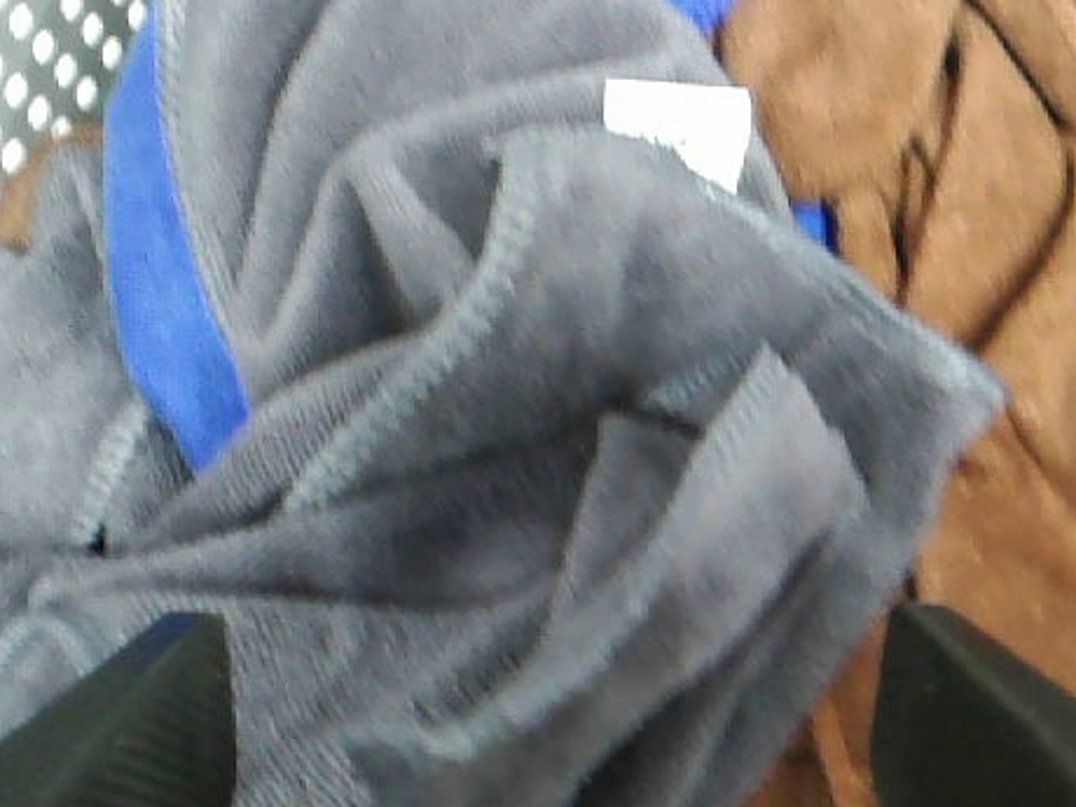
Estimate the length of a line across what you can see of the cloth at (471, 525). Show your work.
Actual size ≈ 16.5 cm
Edge pixels: (30, 247), (791, 728)
Apparent size = √((791 − 30)² + (728 − 247)²) = 900 px
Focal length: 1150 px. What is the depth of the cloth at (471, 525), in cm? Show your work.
Depth = focal length × actual size / apparent size = 1150 × 16.5 / 900 = 21.1 cm
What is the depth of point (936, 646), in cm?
10.6
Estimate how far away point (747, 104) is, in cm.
20.6
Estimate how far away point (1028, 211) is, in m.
0.211
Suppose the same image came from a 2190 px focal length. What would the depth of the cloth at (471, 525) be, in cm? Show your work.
Depth = focal length × actual size / apparent size = 2190 × 16.5 / 900 = 40.1 cm
